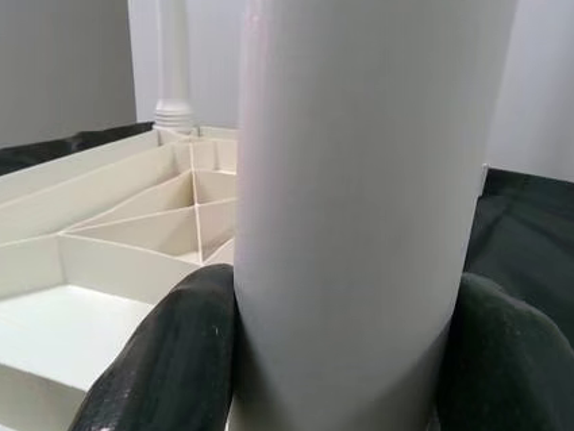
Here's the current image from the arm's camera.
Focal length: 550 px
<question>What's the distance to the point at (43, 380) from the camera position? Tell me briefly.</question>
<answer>Close to 22.5 centimeters.</answer>
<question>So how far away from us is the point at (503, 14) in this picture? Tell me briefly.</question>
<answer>Maybe 6.7 centimeters.</answer>
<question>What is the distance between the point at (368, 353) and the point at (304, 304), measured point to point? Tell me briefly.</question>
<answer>Roughly 1.1 centimeters in a straight line.</answer>
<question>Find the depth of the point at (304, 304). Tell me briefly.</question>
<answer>Roughly 7.0 centimeters from the viewpoint.</answer>
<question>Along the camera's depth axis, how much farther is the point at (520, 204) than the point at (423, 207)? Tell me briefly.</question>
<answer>46.6 centimeters behind.</answer>
